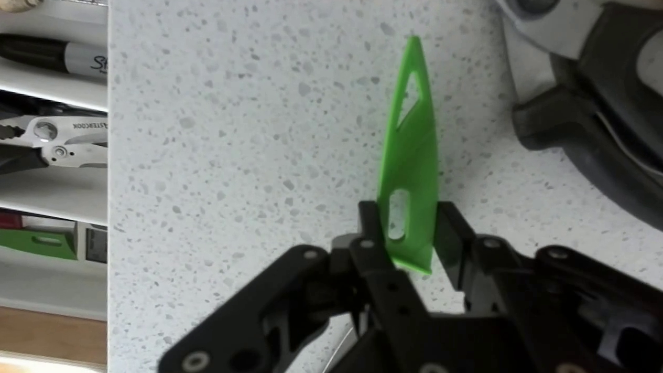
Straight-line distance, the spot at pixel (x=474, y=39) to the counter at (x=231, y=155): 11.0 cm.
Comparing the spot at pixel (x=280, y=290) with the counter at (x=231, y=155), the object at greater depth is the counter at (x=231, y=155).
Between the spot at pixel (x=646, y=323) and the spot at pixel (x=542, y=152), the greater distance from the camera belongs to the spot at pixel (x=542, y=152).
From where the picture was taken, the spot at pixel (x=168, y=125) is about 16.0 cm away.
